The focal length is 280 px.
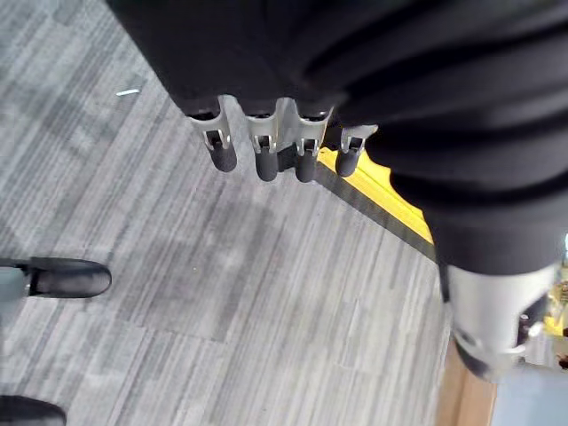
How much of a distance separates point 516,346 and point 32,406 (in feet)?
2.340

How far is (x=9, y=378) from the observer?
1.555ft

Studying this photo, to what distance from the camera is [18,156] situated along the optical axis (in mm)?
486

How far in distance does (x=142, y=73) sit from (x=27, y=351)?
57.4 centimetres

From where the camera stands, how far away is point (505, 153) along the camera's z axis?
2.51 inches

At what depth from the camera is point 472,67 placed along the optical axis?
0.181 ft

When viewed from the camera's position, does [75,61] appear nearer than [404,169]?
No

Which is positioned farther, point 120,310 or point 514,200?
point 120,310

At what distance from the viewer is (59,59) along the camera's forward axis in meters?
0.525

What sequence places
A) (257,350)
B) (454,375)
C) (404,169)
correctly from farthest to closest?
(454,375)
(257,350)
(404,169)

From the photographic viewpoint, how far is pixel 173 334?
590mm

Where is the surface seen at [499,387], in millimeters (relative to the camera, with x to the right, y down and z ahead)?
(739, 561, 993)

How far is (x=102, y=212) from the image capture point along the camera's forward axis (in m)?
0.541

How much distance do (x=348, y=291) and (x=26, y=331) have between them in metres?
0.732

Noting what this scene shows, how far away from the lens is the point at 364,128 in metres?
0.156

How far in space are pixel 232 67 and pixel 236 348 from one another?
67.6cm

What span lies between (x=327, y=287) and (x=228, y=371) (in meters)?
0.335

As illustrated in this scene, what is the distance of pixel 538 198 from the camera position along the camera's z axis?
0.230 feet

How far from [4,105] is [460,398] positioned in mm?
1544

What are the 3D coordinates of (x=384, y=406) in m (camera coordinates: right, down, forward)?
(0.309, 0.587, 0.928)

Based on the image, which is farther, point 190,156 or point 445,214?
point 190,156

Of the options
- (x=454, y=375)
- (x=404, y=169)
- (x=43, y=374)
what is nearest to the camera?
(x=404, y=169)

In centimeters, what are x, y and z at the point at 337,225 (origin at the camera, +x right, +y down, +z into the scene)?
(13.9, -1.1, 83.2)
